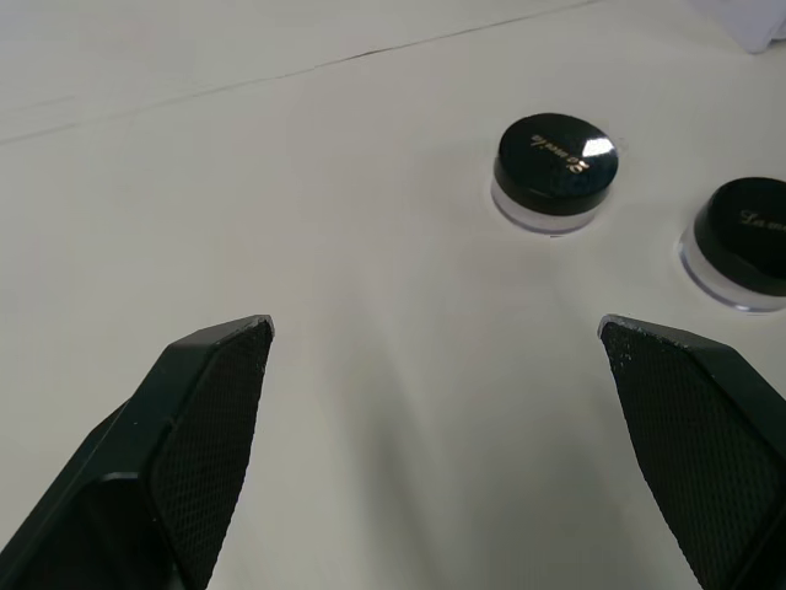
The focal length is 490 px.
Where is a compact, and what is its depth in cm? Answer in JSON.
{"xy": [555, 166], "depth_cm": 21.1}
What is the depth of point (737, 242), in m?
0.186
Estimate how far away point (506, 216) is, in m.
0.225
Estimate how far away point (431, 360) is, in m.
0.190
